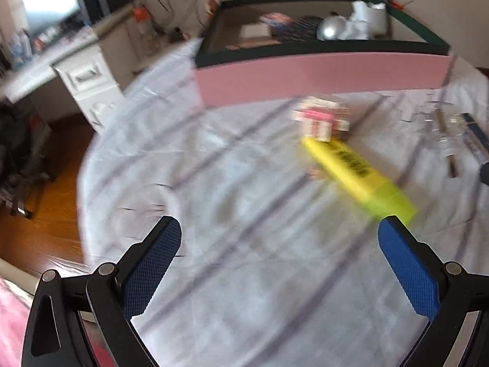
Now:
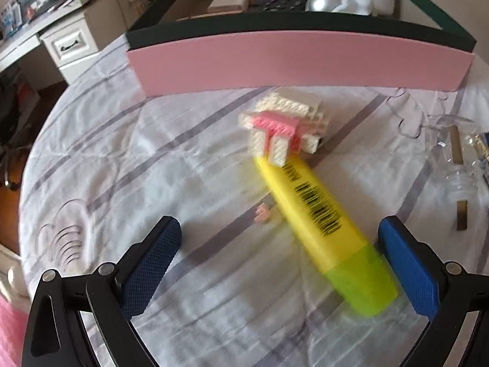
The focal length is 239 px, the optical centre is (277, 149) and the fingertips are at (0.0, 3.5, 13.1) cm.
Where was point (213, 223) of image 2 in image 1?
[282, 183]
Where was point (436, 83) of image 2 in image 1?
[424, 83]
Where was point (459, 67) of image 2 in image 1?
[441, 68]
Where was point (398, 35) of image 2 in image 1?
[392, 52]
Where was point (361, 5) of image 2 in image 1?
[361, 30]
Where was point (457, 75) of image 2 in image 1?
[439, 75]
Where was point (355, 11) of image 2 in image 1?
[357, 36]
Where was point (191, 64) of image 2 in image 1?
[245, 81]
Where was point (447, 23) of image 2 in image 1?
[429, 36]
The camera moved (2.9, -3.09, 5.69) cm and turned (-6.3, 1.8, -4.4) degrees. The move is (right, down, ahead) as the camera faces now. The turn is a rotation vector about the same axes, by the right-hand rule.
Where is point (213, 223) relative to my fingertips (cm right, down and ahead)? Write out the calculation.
In image 1: (282, 183)
Lens distortion: small
With the camera's turn undone = (282, 183) rotated by (6.3, -1.8, 4.4) degrees = (273, 157)
Parallax in y = 157 - 223 = -66 px
Pixels from centre = 157 - 149 = 8 px
Depth = (focal length · move down - pixels from centre · move ahead) / parallax = (239 · (-3.09) - 8 · 5.69) / (-66) = (-738.51 - 45.52) / (-66) = -784.03 / (-66) = 11.9 cm
Right of the camera ≈ -3.4 cm
Down from the camera ≈ 3.9 cm
Offset = (right, down, depth) - fingertips = (-3.4, 3.9, 11.9) - (0.0, 3.5, 13.1) = (-3.4, 0.4, -1.2) cm
Between the fingers? maybe
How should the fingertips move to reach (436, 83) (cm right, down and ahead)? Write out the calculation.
In image 1: (424, 83)
Lens distortion: significant, but it mostly cancels in the depth
With the camera's turn undone = (424, 83) rotated by (6.3, -1.8, 4.4) degrees = (424, 67)
Parallax in y = 67 - 83 = -16 px
Pixels from centre = 67 - 149 = -82 px
Depth = (focal length · move down - pixels from centre · move ahead) / parallax = (239 · (-3.09) - (-82) · 5.69) / (-16) = (-738.51 - (-466.58)) / (-16) = -271.93 / (-16) = 17.0 cm
Right of the camera ≈ 13.9 cm
Down from the camera ≈ -5.8 cm
Offset = (right, down, depth) - fingertips = (13.9, -5.8, 17.0) - (0.0, 3.5, 13.1) = (13.9, -9.3, 3.9) cm
Between the fingers? no
